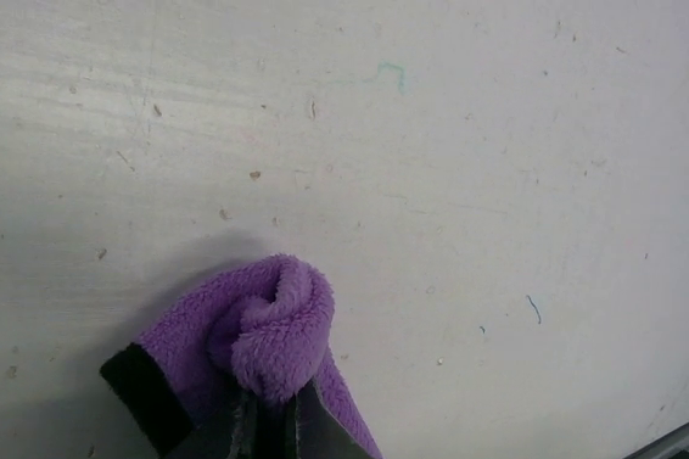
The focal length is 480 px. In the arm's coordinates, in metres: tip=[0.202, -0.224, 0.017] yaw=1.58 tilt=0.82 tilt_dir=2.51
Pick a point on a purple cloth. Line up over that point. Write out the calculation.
Purple cloth: pixel (255, 323)
Spot straight below the gripper: (261, 362)
Offset right in the picture: about -0.019 m
Offset up in the picture: about 0.023 m
Picture right, in the arm's axes = (cos(yaw), sin(yaw)) = (cos(1.58), sin(1.58)) = (-0.009, 1.000)
Picture up, in the arm's axes = (-sin(yaw), cos(yaw)) = (-1.000, -0.009)
Move = offset right * picture right + offset up * picture up = -0.019 * (-0.009, 1.000) + 0.023 * (-1.000, -0.009) = (-0.023, -0.019) m
Target = tip + move = (0.202, -0.224) + (-0.023, -0.019) = (0.179, -0.243) m
Distance to move = sqrt((-0.023)^2 + (-0.019)^2) = 0.030 m
Already lined up (within 0.02 m)? 0.030 >= 0.02, so no
